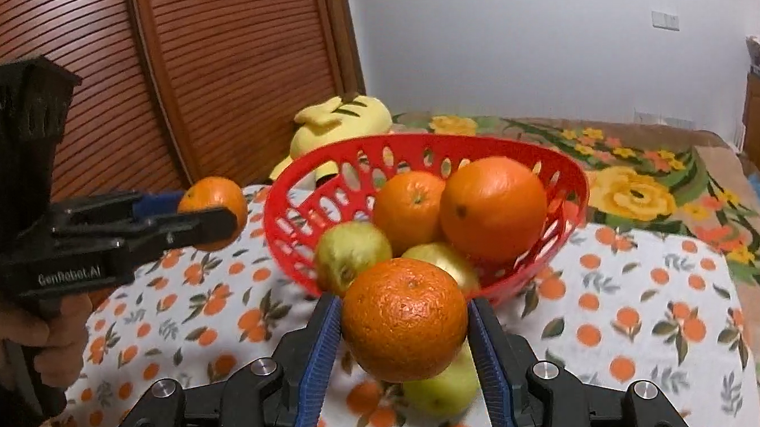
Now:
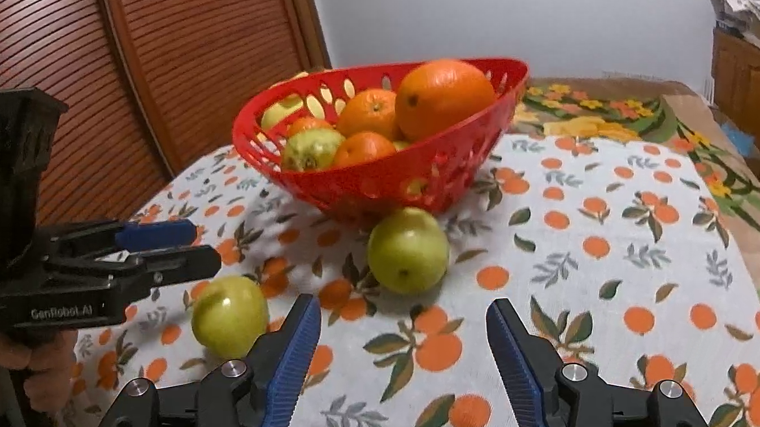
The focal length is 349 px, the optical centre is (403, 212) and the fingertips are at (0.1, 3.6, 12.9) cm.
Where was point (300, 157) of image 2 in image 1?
[337, 265]
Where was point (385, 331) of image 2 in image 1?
out of view
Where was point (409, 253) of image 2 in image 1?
[444, 387]
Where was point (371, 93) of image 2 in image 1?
[414, 179]
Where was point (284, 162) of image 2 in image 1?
[320, 265]
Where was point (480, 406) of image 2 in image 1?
out of view
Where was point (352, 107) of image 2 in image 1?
[392, 192]
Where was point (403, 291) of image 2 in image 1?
[433, 412]
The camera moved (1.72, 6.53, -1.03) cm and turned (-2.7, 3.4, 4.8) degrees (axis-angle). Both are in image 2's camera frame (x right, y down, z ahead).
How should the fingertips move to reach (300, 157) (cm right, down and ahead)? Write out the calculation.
Same point in image 1: (337, 265)
Lens distortion: small
Corrected for the turn = (337, 265) rotated by (2.7, -3.4, -4.8) degrees = (320, 255)
Shift in y = 255 - 157 = 98 px
Pixels from centre = 255 - 212 = 43 px
Depth = (focal length * move down - pixels from centre * move ahead) / shift = (349 * 6.53 - 43 * (-1.03)) / 98 = (2278.97 - (-44.29)) / 98 = 2323.26 / 98 = 23.7 cm
Right of the camera ≈ -7.3 cm
Down from the camera ≈ -3.9 cm
From the fingertips = (right, down, depth) - fingertips = (-7.3, -3.9, 23.7) - (0.1, 3.6, 12.9) = (-7.4, -7.5, 10.8) cm
Between the fingers? no
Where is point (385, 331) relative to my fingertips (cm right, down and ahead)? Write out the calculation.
Same point in image 1: out of view, so can't triangulate
Estimated depth ≈ 20.2 cm
Right of the camera ≈ -1.1 cm
Down from the camera ≈ 7.2 cm
From the fingertips = (right, down, depth) - fingertips = (-1.1, 7.2, 20.2) - (0.1, 3.6, 12.9) = (-1.2, 3.6, 7.3) cm
Between the fingers? no
